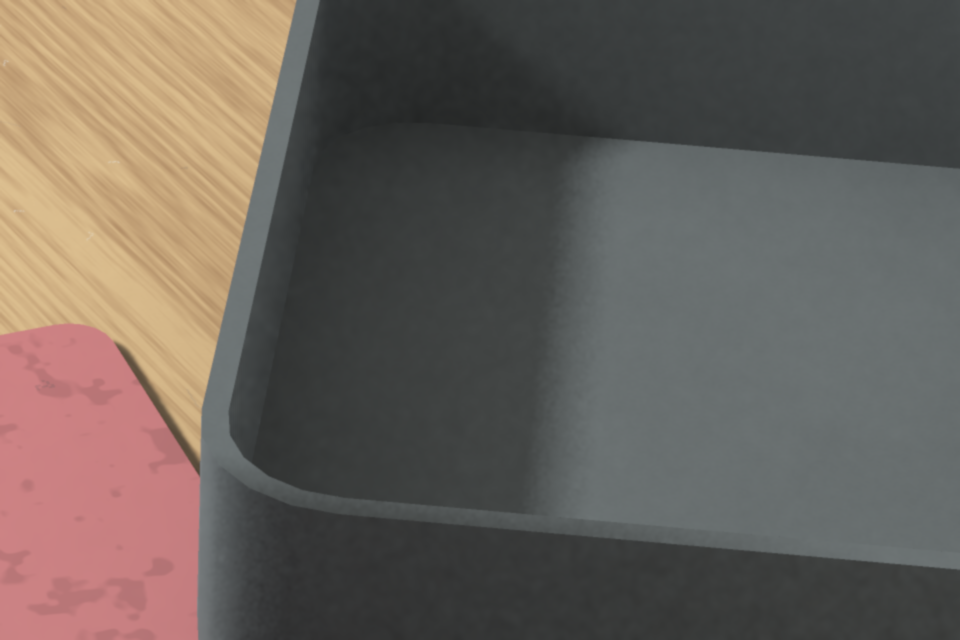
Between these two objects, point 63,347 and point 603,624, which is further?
point 63,347

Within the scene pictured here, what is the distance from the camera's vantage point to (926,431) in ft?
2.387

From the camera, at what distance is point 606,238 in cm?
77.7

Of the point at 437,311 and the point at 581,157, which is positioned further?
the point at 581,157

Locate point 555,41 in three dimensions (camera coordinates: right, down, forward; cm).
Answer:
(1.5, -5.6, 79.7)

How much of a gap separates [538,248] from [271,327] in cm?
7.0

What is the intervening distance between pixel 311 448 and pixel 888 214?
0.469 ft

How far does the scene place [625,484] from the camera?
0.708 metres

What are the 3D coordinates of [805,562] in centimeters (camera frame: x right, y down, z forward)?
(5.2, 3.8, 63.0)

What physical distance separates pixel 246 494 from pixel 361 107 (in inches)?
7.13

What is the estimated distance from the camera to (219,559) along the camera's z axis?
0.650 metres

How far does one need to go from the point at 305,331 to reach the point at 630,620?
12.8cm

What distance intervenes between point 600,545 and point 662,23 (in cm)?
18.9

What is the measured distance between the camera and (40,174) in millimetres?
795

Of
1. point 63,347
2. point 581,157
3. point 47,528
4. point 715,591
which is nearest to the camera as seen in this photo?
point 715,591

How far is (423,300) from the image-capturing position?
2.476 ft

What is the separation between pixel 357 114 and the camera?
80.3 cm

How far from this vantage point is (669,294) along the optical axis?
76.1 cm

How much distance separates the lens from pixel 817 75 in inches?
31.38

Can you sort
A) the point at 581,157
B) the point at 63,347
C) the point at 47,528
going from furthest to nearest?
the point at 581,157 → the point at 63,347 → the point at 47,528

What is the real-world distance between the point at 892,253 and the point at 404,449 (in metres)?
0.120

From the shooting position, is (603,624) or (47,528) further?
(47,528)

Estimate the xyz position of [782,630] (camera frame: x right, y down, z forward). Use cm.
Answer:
(4.9, 5.0, 63.7)
